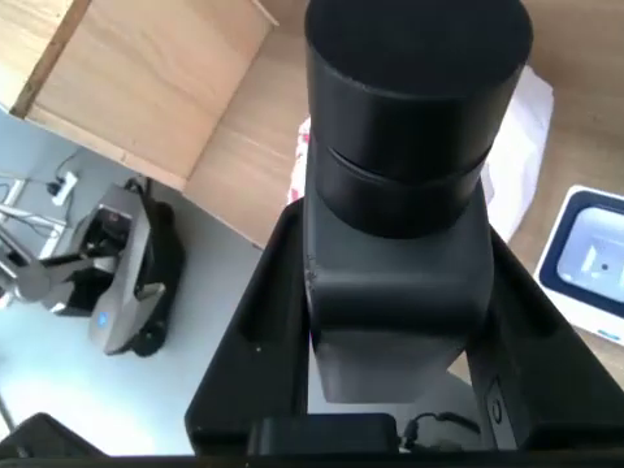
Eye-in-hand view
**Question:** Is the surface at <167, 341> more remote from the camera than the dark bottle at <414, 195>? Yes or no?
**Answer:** Yes

